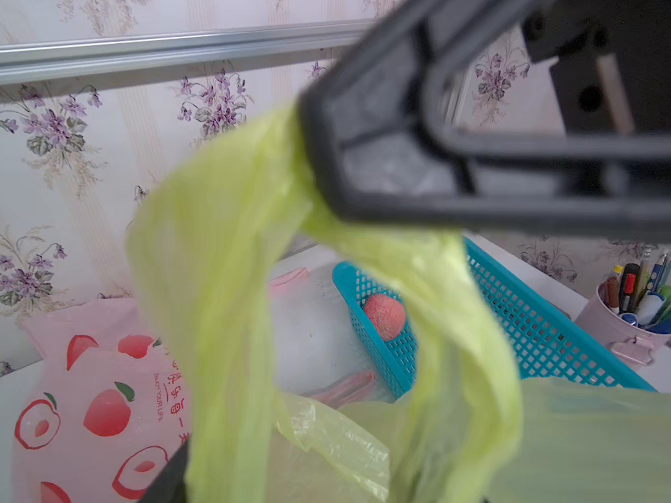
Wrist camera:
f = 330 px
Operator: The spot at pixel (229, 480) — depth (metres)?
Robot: 0.060
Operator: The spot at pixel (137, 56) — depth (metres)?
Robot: 0.375
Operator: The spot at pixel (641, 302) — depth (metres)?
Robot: 0.489
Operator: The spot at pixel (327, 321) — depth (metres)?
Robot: 0.568
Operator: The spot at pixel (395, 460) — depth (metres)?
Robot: 0.080
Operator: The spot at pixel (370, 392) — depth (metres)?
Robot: 0.474
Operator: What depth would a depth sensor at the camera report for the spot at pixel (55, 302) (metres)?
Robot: 0.463
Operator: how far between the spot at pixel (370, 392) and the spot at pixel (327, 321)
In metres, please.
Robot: 0.135
